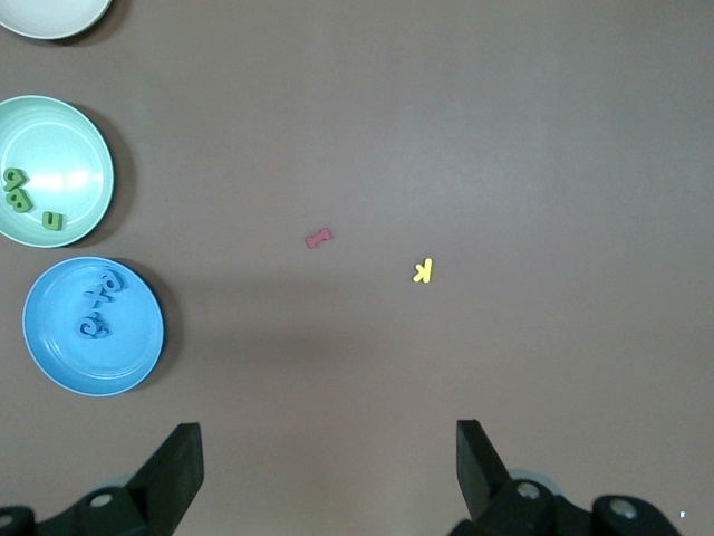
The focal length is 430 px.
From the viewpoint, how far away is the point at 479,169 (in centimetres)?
57.8

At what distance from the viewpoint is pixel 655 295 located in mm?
592

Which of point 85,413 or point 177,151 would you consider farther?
point 85,413

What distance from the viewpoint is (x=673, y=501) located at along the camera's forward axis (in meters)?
0.629

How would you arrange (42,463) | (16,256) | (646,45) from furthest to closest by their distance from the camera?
(42,463) → (16,256) → (646,45)

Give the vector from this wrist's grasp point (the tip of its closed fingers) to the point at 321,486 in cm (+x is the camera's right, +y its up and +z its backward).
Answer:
(-4.5, -26.4, -47.8)

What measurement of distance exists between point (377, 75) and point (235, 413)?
514 mm

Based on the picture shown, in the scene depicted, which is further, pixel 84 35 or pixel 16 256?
pixel 16 256

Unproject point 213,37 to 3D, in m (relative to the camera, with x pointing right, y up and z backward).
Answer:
(-0.193, 0.308, -0.567)

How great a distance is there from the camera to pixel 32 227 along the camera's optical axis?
594mm

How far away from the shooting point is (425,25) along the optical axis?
1.828 feet

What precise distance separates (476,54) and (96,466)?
31.68 inches

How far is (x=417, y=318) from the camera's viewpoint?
0.605 meters

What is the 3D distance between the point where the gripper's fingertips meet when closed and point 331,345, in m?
0.454

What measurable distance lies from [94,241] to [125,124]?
16.9cm

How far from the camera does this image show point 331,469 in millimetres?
638

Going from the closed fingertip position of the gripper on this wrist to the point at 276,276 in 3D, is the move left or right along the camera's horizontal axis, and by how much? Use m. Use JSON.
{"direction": "left", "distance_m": 0.106}

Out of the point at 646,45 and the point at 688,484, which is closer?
the point at 646,45

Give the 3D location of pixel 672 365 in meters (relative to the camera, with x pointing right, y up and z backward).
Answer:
(0.441, -0.135, -0.603)

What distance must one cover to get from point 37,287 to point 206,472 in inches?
14.10

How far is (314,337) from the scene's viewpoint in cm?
61.3

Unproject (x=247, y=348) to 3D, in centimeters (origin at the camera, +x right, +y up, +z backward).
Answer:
(-16.1, -11.3, -61.8)

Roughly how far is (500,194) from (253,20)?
400 millimetres

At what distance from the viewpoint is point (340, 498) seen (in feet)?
2.112

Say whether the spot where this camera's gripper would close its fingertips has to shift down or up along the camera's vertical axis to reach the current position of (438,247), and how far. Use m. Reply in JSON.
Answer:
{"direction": "up", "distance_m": 0.090}

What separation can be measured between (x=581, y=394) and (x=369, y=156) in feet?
1.476

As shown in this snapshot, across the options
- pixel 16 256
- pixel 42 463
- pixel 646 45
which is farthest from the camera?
pixel 42 463
